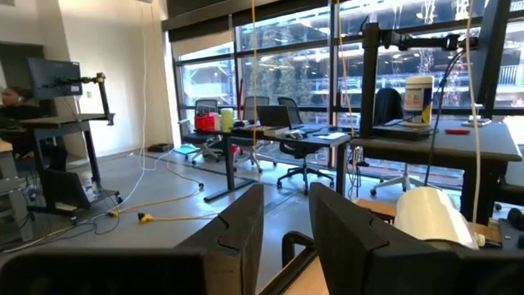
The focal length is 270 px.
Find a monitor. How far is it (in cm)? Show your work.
Position in the image: (55, 74)
Endpoints: (53, 60), (57, 96)
Apparent size = sqrt((57 - 53)^2 + (96 - 60)^2) = 36 px
Actual size: about 31.4 cm
Depth = focal length * actual size / apparent size = 270 * 31.4 / 36 = 235.5 cm
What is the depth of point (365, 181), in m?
3.216
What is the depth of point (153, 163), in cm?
445.4
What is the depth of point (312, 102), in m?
3.710
